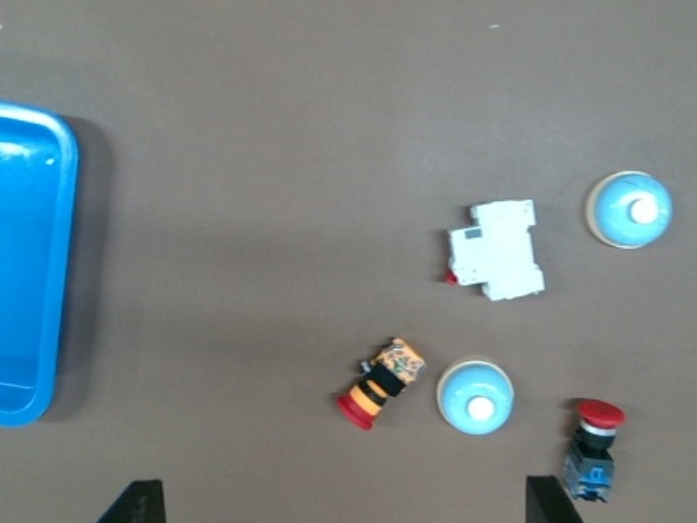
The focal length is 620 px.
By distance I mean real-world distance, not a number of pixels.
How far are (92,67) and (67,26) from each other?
3.8 cm

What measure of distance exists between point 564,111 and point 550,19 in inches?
2.94

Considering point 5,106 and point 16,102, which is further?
point 16,102

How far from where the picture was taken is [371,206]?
515 millimetres

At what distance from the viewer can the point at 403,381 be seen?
1.643 feet

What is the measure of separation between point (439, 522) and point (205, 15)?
0.48 metres

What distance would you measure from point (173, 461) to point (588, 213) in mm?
420

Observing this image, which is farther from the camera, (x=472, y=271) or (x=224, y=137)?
(x=224, y=137)

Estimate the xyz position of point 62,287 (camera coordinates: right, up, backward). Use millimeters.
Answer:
(-230, -21, -508)

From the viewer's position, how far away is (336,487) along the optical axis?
544mm

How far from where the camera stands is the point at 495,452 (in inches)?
20.89

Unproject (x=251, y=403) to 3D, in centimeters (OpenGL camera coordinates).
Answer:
(-8.4, -12.4, -54.0)

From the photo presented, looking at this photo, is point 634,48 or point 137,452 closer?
point 634,48

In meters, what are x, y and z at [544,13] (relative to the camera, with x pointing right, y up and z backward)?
(0.159, 0.202, -0.489)

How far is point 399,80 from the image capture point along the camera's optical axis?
0.50 metres

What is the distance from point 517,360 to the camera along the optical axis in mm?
521

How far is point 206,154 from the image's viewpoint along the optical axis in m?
0.52

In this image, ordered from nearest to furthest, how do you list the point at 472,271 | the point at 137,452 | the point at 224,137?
1. the point at 472,271
2. the point at 224,137
3. the point at 137,452

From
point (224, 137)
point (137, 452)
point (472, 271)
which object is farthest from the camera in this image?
point (137, 452)

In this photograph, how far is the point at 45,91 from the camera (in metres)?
0.52

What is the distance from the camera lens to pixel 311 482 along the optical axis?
1.788 feet

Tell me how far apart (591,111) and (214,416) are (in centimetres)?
41.3

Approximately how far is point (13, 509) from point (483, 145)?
52.8cm
